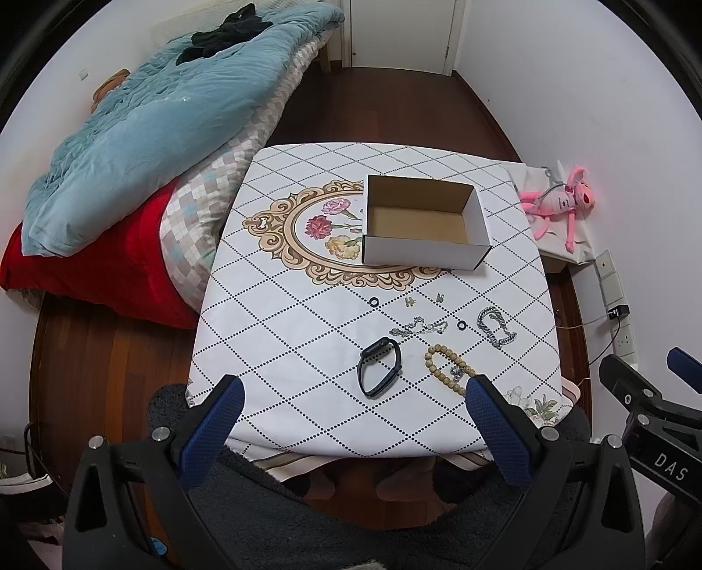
Question: Give me the range from the camera to pixel <425, 129>. (Unit: cm)
Answer: 121.3

Question: How far is pixel <313, 249> from pixel <348, 398>? (Unit: cm)
Answer: 22.0

Question: Has pixel <348, 398> got more than 23 centimeters of space between it and the camera?
Answer: yes

Question: depth check: pixel <249, 371> vs pixel <313, 249>, which is farther
Answer: pixel <313, 249>

Question: Tell me which of pixel <332, 128> and pixel <369, 449> is more distant from the lens.
Answer: pixel <332, 128>

Question: Does the gap between the lens and pixel <417, 460> exceed 73 centimeters?
Answer: no

